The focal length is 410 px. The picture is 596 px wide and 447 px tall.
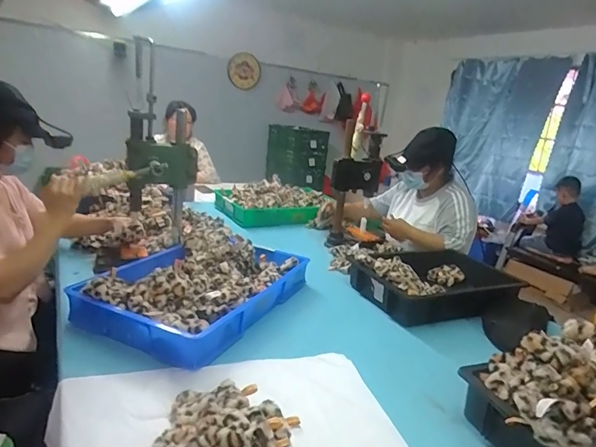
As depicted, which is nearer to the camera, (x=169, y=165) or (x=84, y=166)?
(x=169, y=165)

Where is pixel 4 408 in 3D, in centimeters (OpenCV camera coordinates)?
(-57.2, 36.1, 81.0)

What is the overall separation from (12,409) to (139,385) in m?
0.286

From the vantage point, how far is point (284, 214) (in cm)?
184.3

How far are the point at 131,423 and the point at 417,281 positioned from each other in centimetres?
78.5

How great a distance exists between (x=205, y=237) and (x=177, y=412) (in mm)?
687

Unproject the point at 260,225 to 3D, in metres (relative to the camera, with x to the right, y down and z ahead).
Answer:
(-0.166, 0.009, 1.847)

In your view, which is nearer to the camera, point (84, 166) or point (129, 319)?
point (129, 319)

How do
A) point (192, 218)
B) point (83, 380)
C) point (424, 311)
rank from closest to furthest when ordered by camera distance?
point (83, 380) → point (424, 311) → point (192, 218)

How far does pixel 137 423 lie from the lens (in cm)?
66.9

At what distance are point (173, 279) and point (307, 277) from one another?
1.419 feet

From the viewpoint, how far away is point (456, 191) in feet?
5.613

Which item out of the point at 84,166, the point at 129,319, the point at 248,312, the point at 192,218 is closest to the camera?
the point at 129,319

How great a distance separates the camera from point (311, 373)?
0.833 meters

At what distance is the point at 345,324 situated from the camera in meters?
1.090

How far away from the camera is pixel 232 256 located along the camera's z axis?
1.225 meters

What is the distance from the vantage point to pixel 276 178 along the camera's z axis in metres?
2.137

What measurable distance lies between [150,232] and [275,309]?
627 mm

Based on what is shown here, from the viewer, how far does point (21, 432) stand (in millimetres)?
798

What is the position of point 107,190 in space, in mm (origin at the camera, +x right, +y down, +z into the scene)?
(-760, -131, 1657)

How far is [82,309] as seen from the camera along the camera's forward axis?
0.900 metres

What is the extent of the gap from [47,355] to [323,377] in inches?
31.06

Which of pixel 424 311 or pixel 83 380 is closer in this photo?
pixel 83 380
